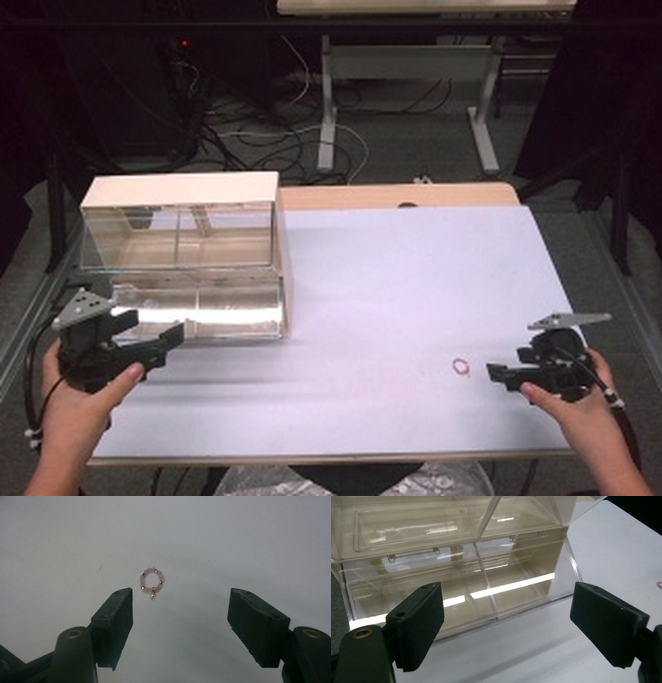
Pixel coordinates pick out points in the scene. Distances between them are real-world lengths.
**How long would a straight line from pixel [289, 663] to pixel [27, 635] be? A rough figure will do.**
22 cm

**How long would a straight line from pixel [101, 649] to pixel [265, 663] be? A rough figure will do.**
7 cm

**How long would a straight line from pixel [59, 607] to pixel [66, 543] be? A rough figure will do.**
9 cm

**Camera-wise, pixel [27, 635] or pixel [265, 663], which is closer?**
pixel [265, 663]

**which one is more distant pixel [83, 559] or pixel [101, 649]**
pixel [83, 559]

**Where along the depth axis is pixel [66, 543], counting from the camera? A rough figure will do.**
21 cm

